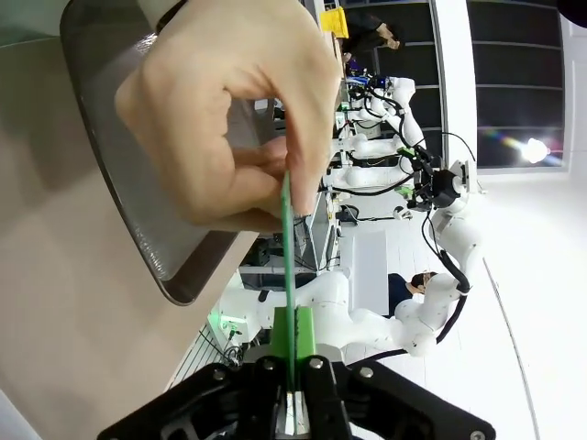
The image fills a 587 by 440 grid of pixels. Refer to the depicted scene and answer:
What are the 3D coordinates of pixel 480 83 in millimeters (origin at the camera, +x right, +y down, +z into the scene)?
(3058, -2304, 4507)

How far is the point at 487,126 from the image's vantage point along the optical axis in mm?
4824

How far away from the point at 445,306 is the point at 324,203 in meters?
1.692

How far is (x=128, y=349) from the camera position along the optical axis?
454mm

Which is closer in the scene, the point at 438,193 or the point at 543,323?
the point at 438,193

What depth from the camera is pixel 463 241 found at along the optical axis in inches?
28.79

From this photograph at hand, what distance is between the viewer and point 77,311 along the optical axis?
367 millimetres

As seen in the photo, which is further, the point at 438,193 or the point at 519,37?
the point at 519,37

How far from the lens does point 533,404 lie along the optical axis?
2.067 m

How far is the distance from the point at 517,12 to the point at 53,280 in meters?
6.288

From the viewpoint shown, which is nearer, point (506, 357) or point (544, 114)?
point (506, 357)

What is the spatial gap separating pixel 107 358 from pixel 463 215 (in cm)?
80.0

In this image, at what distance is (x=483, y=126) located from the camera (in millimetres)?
4841

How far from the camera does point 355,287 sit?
2.284 m

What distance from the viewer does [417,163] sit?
708 mm

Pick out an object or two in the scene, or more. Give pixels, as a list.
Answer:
- PCB [289, 248]

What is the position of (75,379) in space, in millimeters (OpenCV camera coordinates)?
(-295, 211, 341)

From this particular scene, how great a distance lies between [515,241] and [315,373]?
4.714 meters
